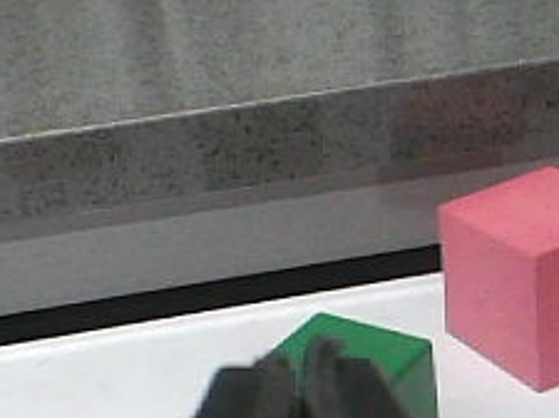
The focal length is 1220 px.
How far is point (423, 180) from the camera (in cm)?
55.3
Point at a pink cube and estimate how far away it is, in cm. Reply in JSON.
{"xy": [547, 252], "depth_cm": 44.9}
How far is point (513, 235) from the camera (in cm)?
46.3
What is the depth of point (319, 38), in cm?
60.3
